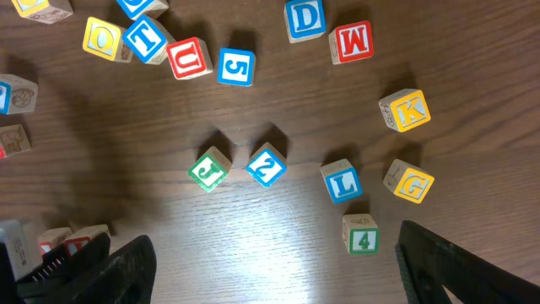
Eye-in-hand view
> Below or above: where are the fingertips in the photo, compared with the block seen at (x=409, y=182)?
below
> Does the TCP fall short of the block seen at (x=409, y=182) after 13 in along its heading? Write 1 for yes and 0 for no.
0
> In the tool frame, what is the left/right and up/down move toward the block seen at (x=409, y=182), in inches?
right: 5.4 and down: 2.6
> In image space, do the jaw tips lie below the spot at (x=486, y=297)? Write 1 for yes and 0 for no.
0
